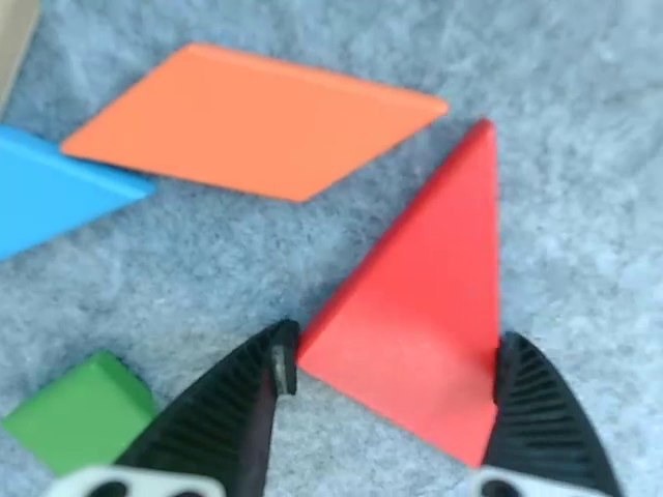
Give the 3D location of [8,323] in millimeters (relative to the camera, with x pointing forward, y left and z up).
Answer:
(116, 83, -19)

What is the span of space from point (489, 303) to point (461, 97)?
44 millimetres

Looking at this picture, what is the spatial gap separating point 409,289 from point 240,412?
0.137ft

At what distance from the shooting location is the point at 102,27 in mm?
90

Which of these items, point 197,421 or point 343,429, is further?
point 343,429

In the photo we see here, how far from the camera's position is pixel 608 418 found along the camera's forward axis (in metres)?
0.13

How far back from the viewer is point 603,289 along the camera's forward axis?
0.363 feet

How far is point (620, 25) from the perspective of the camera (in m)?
0.09

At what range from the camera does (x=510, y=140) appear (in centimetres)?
9.7

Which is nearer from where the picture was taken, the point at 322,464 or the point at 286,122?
the point at 286,122

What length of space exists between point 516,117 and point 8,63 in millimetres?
99

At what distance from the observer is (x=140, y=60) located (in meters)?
0.09

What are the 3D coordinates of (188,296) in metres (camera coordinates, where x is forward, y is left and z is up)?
(0.112, 0.037, -0.011)

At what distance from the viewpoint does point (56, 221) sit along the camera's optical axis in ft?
0.32

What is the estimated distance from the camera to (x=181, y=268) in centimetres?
10.9

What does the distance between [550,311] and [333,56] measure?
0.08 m
